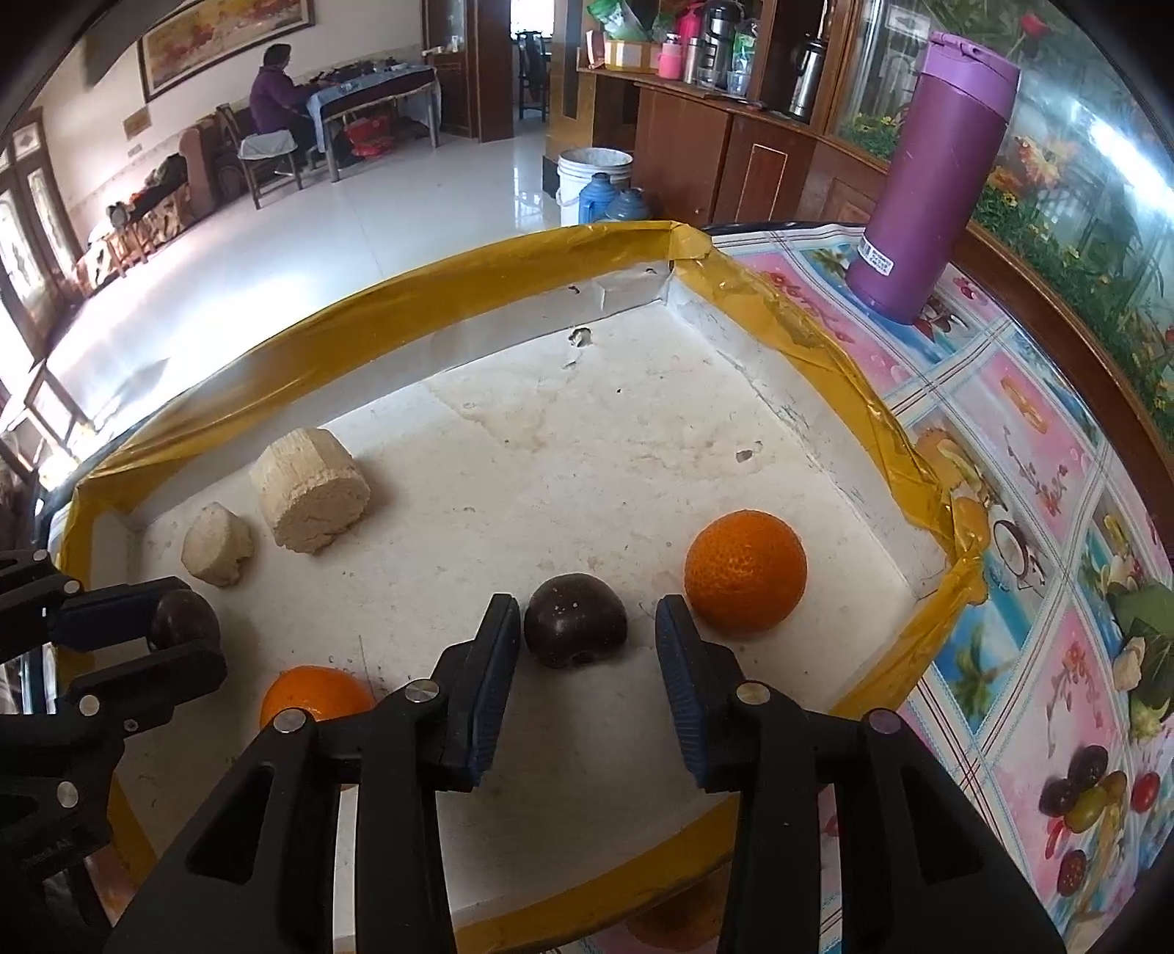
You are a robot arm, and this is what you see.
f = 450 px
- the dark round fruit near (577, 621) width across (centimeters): 2.7
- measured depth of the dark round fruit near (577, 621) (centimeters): 11.0
